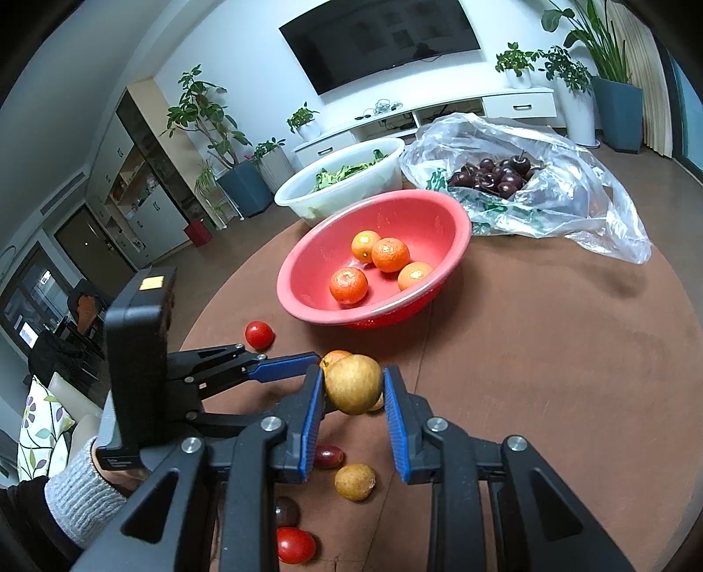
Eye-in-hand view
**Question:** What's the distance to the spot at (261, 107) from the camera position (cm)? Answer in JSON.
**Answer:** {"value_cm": 193}

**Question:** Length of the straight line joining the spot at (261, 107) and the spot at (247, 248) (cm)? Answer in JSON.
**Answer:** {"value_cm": 141}

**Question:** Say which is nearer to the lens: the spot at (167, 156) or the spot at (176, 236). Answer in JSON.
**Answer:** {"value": "spot at (167, 156)"}

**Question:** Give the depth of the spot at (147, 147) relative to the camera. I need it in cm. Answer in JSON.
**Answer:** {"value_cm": 215}

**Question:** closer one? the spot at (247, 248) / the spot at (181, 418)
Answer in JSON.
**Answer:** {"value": "spot at (181, 418)"}

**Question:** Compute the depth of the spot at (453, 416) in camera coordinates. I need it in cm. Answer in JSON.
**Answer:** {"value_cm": 17}

